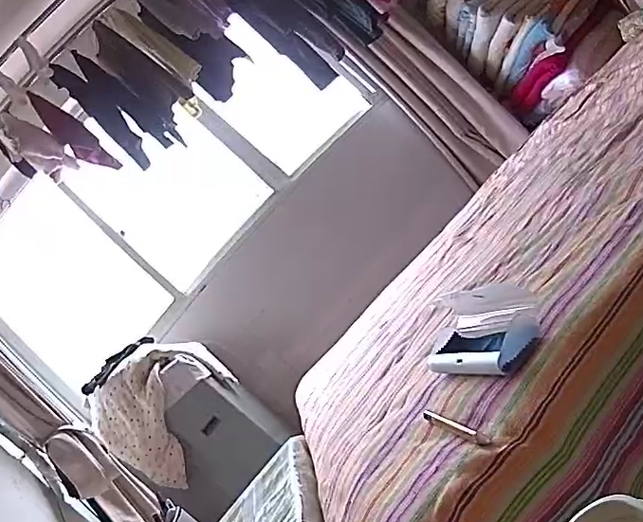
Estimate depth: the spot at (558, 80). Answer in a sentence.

The camera is separated from the spot at (558, 80) by 240.1 cm.

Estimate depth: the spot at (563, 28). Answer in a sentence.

The camera is separated from the spot at (563, 28) by 227.1 cm.

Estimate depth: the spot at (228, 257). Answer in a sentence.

The camera is separated from the spot at (228, 257) by 299.5 cm.

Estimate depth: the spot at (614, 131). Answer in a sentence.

The camera is separated from the spot at (614, 131) by 87.1 cm.

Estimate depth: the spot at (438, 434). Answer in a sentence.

The camera is separated from the spot at (438, 434) by 48.2 cm.

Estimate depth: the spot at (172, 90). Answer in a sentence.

The camera is separated from the spot at (172, 90) by 243.2 cm.

